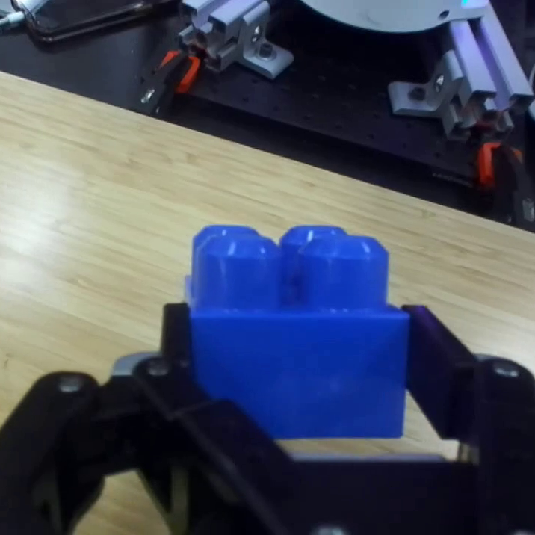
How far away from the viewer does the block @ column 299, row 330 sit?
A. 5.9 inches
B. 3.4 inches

A.

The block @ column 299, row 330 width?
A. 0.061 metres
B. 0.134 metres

A.

